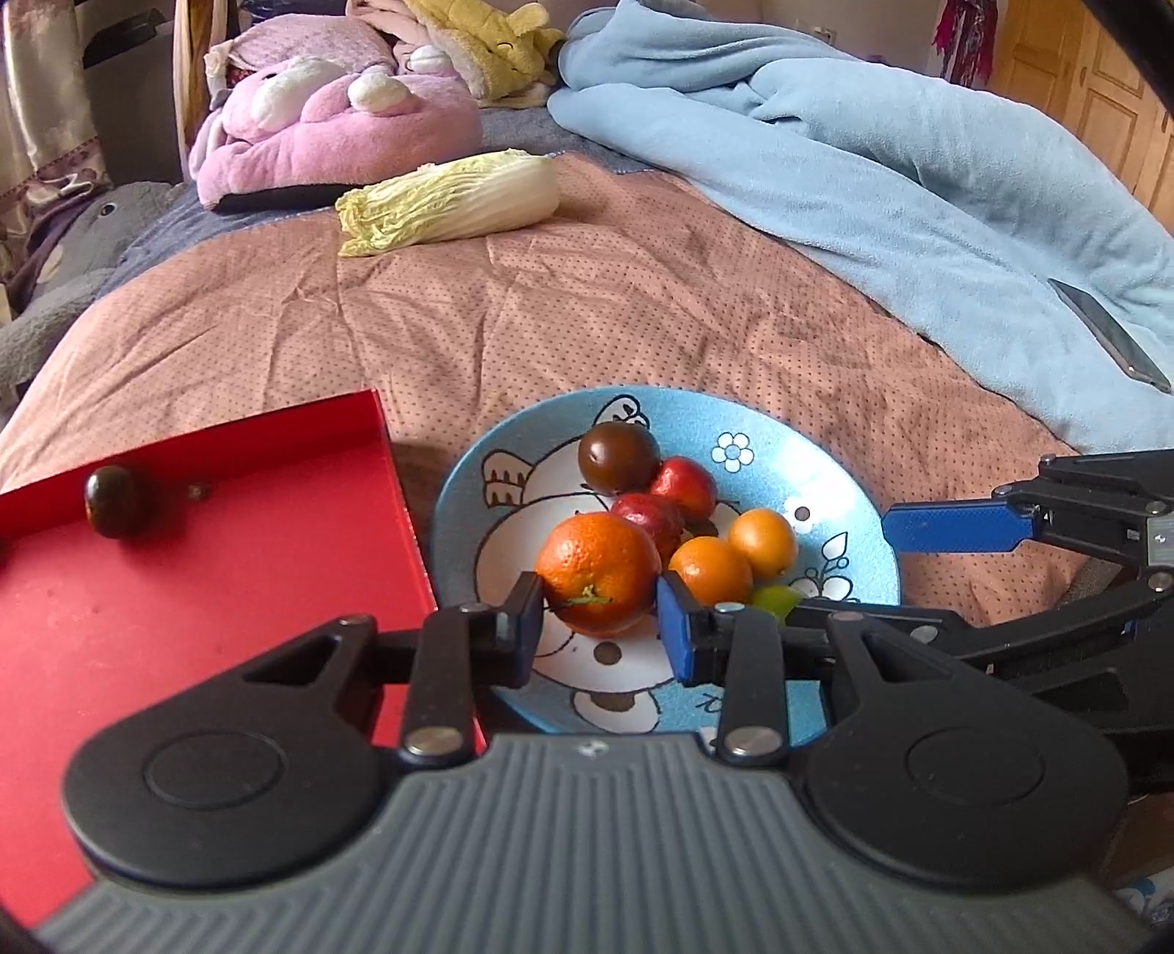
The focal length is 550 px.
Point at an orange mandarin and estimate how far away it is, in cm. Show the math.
Pixel: (599, 562)
Edges: (562, 521), (635, 619)
Apparent size = √((635 - 562)² + (619 - 521)²) = 122 px
Physical size ≈ 3.6 cm
Depth = focal length × physical size / apparent size = 550 × 3.6 / 122 = 16.2 cm
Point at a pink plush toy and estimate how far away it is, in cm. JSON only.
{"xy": [331, 133], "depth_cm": 46.0}
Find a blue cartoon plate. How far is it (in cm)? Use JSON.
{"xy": [844, 507], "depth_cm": 25.1}
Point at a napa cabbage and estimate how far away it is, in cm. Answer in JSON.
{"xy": [448, 202], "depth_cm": 43.5}
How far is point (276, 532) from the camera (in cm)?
22.5
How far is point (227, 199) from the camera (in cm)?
48.2
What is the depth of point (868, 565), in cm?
22.6
